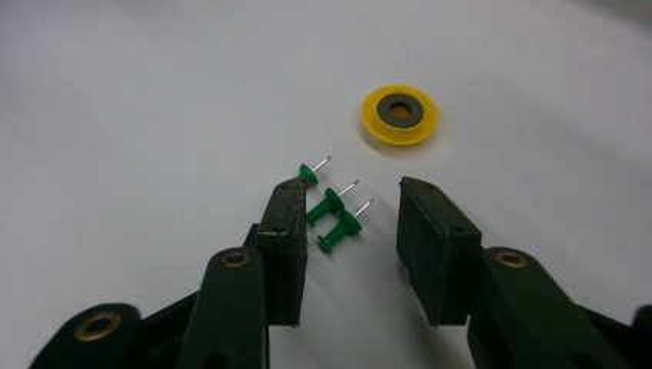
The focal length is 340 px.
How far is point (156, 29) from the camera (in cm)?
16.8
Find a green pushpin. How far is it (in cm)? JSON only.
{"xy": [349, 226], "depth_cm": 10.9}
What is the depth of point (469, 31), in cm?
15.7
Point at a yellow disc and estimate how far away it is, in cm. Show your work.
Location: (399, 109)
Opposite edges: (362, 115), (437, 115)
Size in pixels = 437 − 362 = 75 px
Physical size ≈ 2.8 cm
Distance from the camera = focal length × physical size ÷ size in pixels = 340 × 2.8 ÷ 75 = 12.7 cm
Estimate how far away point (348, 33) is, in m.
0.160
